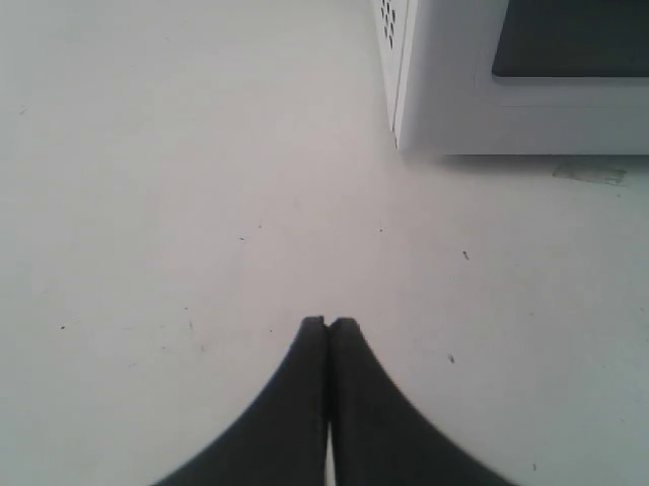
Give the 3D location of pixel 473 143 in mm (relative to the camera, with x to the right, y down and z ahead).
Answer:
(106, -55, 353)

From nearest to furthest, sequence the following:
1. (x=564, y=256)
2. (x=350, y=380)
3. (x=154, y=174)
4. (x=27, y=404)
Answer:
(x=350, y=380) → (x=27, y=404) → (x=564, y=256) → (x=154, y=174)

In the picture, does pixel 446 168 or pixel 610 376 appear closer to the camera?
pixel 610 376

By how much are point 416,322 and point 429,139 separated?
0.453 feet

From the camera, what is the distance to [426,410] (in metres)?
0.23

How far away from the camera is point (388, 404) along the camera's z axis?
8.0 centimetres

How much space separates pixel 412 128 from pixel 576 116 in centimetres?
11.0

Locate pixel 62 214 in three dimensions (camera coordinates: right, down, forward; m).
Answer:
(-0.171, -0.004, 0.330)

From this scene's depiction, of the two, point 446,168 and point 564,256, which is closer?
point 564,256

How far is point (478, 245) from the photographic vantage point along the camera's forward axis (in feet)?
1.05

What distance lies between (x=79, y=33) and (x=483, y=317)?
517 mm

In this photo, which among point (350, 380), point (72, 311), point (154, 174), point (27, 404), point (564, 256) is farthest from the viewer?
point (154, 174)

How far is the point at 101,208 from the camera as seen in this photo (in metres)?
0.34

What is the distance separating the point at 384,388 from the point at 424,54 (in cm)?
25.8

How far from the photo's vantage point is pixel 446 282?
0.29 metres

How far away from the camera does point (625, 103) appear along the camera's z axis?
0.33 m

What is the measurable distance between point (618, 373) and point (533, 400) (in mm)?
50

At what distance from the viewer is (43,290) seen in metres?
0.28

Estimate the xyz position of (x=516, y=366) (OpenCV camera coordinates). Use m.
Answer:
(0.098, 0.074, 0.254)

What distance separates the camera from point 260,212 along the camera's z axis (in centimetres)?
33.7

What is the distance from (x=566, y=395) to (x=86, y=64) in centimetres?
49.2

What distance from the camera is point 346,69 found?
0.50 metres

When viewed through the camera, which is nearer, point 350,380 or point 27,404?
point 350,380
